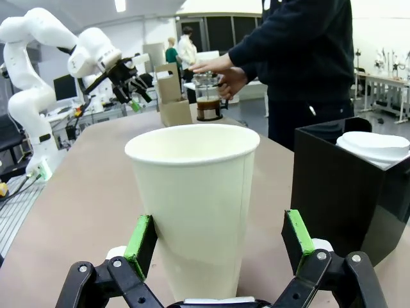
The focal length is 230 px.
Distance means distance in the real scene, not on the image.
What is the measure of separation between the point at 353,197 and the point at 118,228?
310 millimetres

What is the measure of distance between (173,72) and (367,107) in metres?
5.17

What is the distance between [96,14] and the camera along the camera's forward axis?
4233mm

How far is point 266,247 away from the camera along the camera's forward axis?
26.4 centimetres

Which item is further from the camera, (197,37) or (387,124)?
(197,37)

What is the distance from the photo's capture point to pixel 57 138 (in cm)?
224.6

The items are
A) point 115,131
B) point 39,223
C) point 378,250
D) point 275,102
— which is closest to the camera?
point 378,250

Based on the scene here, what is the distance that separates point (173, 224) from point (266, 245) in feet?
0.60

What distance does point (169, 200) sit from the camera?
0.386ft

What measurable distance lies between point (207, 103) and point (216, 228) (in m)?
0.73

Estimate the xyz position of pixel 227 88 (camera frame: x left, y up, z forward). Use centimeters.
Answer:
(-7.8, 25.1, 80.0)

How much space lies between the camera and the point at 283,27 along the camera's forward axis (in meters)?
0.52

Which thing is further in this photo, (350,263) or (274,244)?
(274,244)

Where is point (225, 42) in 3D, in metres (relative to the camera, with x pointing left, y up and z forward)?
(-0.576, 3.353, 6.075)

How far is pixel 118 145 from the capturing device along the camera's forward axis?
2.298 ft

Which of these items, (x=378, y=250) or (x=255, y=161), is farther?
(x=255, y=161)

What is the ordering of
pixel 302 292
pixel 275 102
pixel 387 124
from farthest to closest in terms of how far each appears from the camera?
pixel 387 124
pixel 275 102
pixel 302 292

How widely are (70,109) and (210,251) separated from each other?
2.98 metres

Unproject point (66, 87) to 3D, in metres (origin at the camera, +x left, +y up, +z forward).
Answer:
(1.927, 1.006, 2.759)

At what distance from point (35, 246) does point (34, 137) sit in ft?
2.26

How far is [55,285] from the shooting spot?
22.1 cm

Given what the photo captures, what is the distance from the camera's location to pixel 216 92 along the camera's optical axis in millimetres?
803

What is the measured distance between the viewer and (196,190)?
4.46 inches
